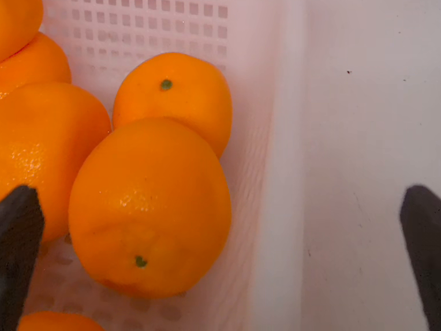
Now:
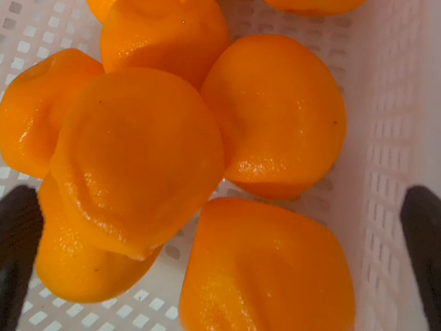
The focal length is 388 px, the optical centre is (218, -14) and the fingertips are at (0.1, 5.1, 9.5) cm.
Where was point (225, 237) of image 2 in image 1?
out of view
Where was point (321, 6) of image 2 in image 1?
[146, 281]
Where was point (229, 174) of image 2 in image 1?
out of view
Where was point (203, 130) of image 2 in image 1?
out of view
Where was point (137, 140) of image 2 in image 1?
out of view
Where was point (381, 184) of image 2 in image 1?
out of view
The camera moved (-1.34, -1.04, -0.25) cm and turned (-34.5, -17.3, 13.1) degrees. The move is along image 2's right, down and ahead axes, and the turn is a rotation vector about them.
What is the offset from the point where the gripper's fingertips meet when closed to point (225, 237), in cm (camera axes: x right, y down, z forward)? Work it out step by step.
Match in image 1: out of view, so can't triangulate
Estimated depth ~ 15.9 cm
Right of the camera ~ 0.3 cm
Down from the camera ~ 9.6 cm
From the fingertips = (right, down, depth) - fingertips = (0.3, 9.6, 15.9) - (0.1, 5.1, 9.5) = (0.2, 4.5, 6.4) cm
Between the fingers? no
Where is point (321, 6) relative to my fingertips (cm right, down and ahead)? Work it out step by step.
Match in image 1: (146, 281)
Lens distortion: small, but non-square pixels can throw off triangulation
Estimated depth ~ 19.6 cm
Right of the camera = (x - centre x) * depth / focal length = (321 - 218) * 19.6 / 388 = 5.2 cm
Down from the camera = (y - centre y) * depth / focal length = (6 - (-14)) * 19.6 / 388 = 1.0 cm
From the fingertips = (right, down, depth) - fingertips = (5.2, 1.0, 19.6) - (0.1, 5.1, 9.5) = (5.1, -4.1, 10.1) cm
Between the fingers? no
